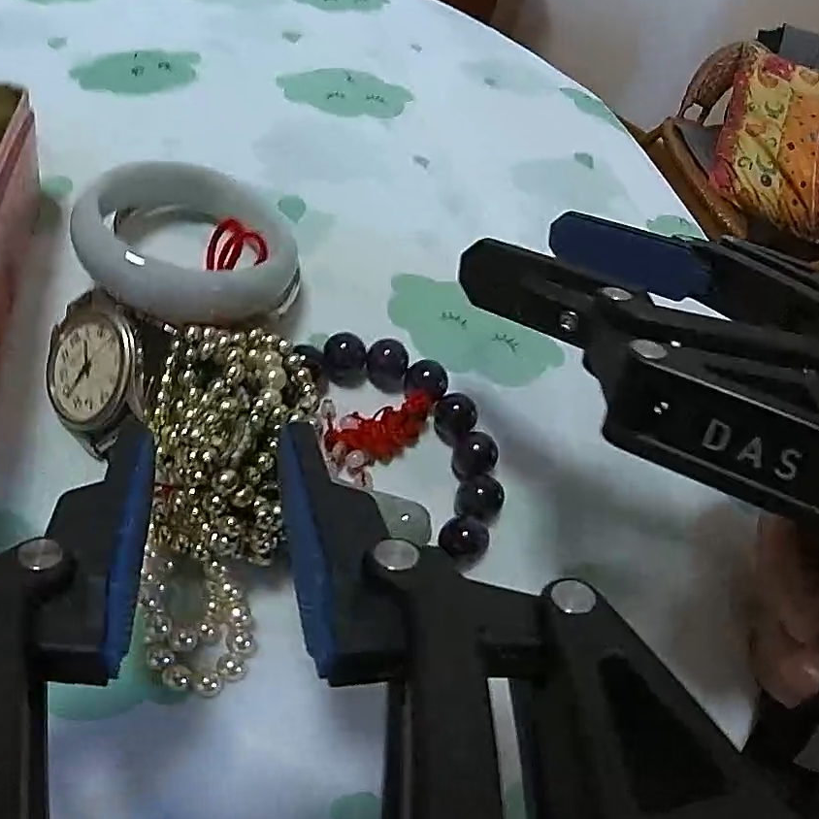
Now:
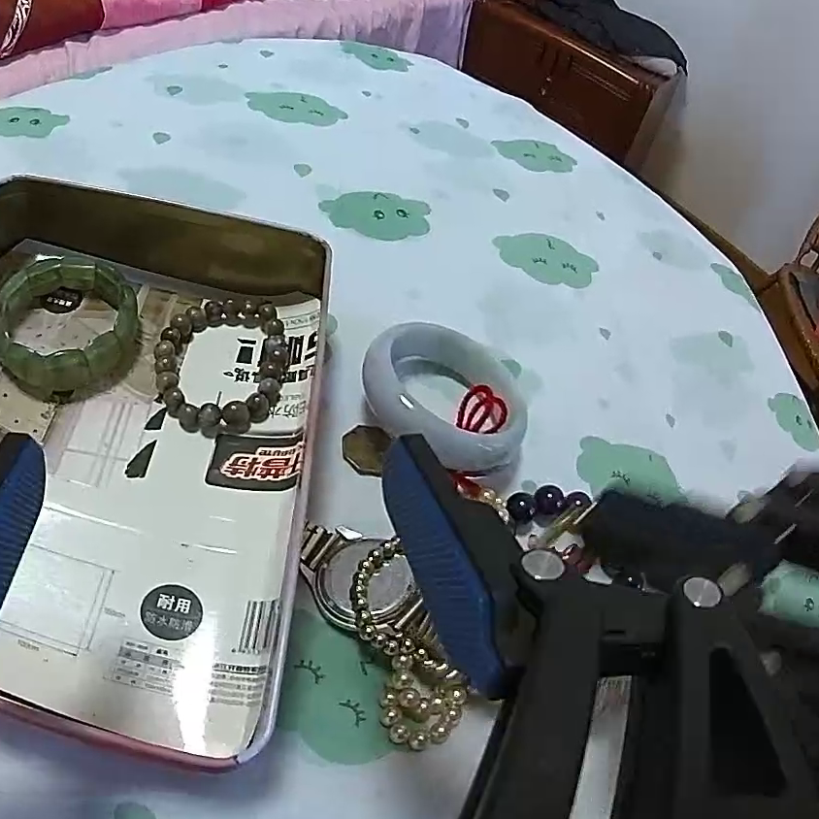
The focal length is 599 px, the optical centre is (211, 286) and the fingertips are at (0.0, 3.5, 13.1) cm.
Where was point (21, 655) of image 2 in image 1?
out of view
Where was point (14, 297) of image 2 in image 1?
out of view
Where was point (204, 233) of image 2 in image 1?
out of view
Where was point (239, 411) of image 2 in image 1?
out of view
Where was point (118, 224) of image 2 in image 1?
out of view
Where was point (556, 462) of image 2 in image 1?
[357, 306]
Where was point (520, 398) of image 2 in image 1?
[287, 231]
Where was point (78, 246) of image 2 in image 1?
out of view
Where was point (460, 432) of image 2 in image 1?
[201, 276]
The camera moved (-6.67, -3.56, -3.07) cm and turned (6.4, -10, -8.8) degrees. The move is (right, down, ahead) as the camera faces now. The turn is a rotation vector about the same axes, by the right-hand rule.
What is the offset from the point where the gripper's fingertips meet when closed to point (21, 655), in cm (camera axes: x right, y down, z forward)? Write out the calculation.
Match in image 1: out of view, so can't triangulate
Depth ≈ 14.6 cm
Right of the camera ≈ -5.6 cm
Down from the camera ≈ 10.9 cm
From the fingertips = (right, down, depth) − fingertips = (-5.6, 10.9, 14.6) − (0.0, 3.5, 13.1) = (-5.6, 7.4, 1.5) cm
Would the fingertips close on that exact spot? no
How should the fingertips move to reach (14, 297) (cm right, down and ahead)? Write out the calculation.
Match in image 1: out of view, so can't triangulate
Depth ≈ 24.5 cm
Right of the camera ≈ -8.4 cm
Down from the camera ≈ 0.4 cm
From the fingertips = (right, down, depth) − fingertips = (-8.4, 0.4, 24.5) − (0.0, 3.5, 13.1) = (-8.4, -3.1, 11.4) cm
Would the fingertips close on that exact spot? no
